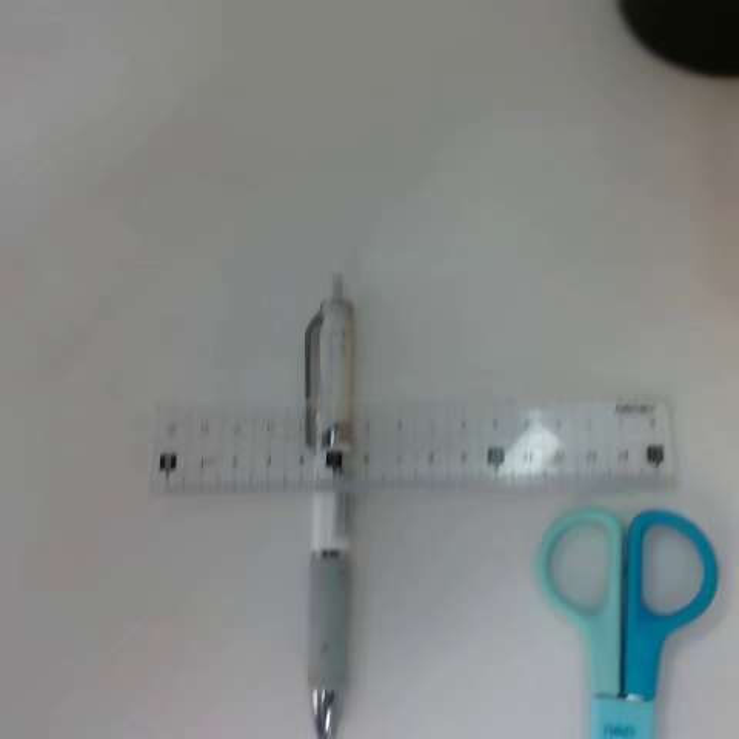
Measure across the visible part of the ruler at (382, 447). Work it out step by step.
True size: about 16.4 cm
Edge pixels: (154, 451), (671, 444)
Apparent size = sqrt((671 - 154)^2 + (451 - 444)^2) = 517 px
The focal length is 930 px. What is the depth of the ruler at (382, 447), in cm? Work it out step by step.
Distance from the camera = focal length * true size / apparent size = 930 * 16.4 / 517 = 29.5 cm
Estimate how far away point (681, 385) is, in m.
0.298
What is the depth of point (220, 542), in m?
0.290
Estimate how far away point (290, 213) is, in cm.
32.7
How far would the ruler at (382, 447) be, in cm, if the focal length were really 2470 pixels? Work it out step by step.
Distance from the camera = focal length * true size / apparent size = 2470 * 16.4 / 517 = 78.4 cm
